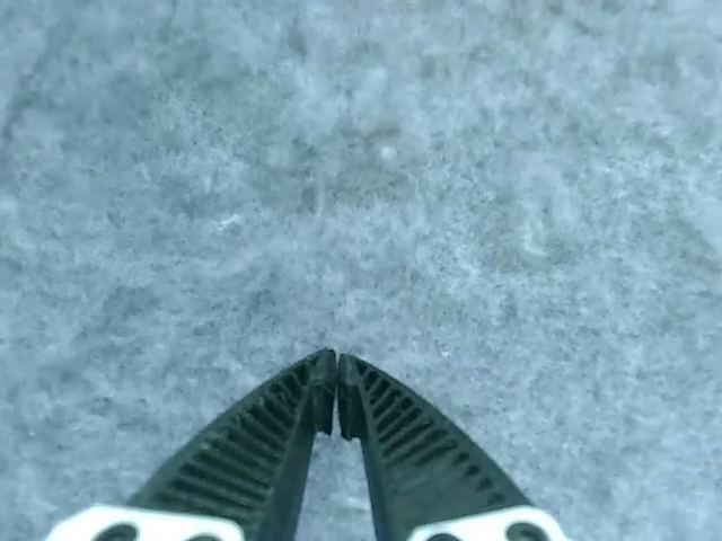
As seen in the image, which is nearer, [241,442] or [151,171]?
[241,442]

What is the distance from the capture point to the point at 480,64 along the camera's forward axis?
0.471 feet

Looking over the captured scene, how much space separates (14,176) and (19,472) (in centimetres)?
7.8

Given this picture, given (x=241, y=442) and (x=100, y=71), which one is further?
(x=100, y=71)

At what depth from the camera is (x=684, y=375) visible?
0.427ft

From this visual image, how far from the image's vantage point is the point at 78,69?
0.473 ft

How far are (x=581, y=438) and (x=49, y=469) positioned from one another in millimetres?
134

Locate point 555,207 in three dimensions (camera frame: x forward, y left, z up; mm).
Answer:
(137, -49, 17)

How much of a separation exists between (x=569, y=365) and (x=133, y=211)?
122 mm

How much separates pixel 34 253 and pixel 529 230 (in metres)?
0.133

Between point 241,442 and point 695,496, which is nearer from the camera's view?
point 241,442

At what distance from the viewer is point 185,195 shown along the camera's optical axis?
0.139 m

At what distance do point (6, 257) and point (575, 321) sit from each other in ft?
0.498

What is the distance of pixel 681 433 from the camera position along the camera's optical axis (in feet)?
0.420

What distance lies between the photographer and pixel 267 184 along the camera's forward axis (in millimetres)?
139

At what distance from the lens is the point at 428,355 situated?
0.433 ft

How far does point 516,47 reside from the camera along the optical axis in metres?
0.144

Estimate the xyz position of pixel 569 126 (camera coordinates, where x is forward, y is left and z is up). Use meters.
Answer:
(0.141, -0.054, 0.040)

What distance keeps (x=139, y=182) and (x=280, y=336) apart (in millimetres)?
58

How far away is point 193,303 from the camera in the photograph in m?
0.134

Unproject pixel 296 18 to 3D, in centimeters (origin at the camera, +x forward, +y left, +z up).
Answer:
(14.6, 2.2, 7.2)
